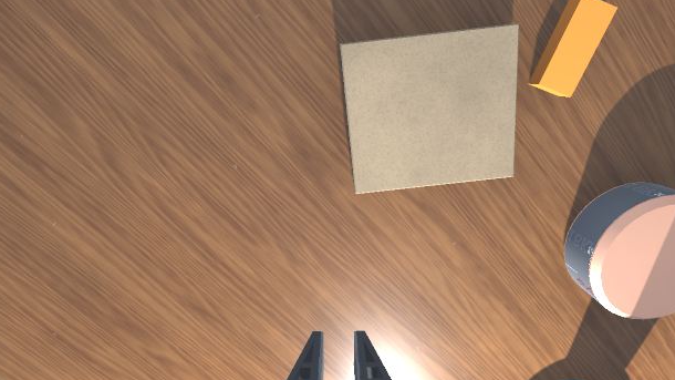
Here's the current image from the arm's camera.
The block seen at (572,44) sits 20.3 cm from the camera.
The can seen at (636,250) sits 21.6 cm from the camera.
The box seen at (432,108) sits 20.5 cm from the camera.
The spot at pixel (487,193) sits 24.2 cm from the camera.
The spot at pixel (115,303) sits 26.4 cm from the camera.
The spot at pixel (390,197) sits 24.2 cm from the camera.
